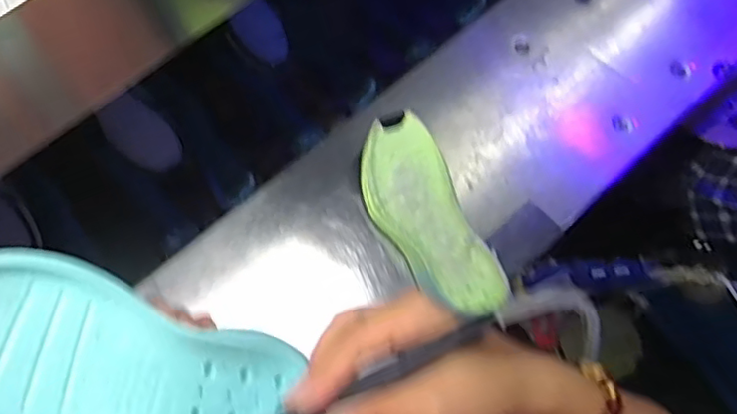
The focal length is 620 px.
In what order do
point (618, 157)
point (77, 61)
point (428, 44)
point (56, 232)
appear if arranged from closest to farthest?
point (77, 61)
point (56, 232)
point (618, 157)
point (428, 44)

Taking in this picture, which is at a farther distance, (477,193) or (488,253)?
(477,193)

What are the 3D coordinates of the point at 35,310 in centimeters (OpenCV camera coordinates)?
(-16.2, 5.0, 28.3)

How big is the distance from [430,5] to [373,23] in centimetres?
7.6

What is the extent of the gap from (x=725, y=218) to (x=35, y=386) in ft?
2.943

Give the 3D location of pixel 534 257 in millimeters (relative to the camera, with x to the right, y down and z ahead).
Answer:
(162, 49, 665)

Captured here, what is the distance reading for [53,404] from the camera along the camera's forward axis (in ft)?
0.942

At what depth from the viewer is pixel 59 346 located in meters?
0.291

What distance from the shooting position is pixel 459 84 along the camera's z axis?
0.747 meters

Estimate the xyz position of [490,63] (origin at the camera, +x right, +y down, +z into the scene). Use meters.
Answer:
(0.140, -0.172, 0.763)

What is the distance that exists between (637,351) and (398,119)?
0.328m

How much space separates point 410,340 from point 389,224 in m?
0.334

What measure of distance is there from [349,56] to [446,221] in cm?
27.4

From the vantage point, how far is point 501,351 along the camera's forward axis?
1.070 feet

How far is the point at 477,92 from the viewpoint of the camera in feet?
2.410

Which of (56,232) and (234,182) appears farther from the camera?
(234,182)

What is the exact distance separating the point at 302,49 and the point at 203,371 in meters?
0.536

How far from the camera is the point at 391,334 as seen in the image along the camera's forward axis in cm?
31.4

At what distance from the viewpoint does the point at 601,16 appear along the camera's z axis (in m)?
0.795

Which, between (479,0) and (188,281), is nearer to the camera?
(188,281)

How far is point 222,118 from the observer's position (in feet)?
2.477

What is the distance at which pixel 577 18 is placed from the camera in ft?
2.580

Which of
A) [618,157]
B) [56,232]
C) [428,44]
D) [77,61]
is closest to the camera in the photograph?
[77,61]
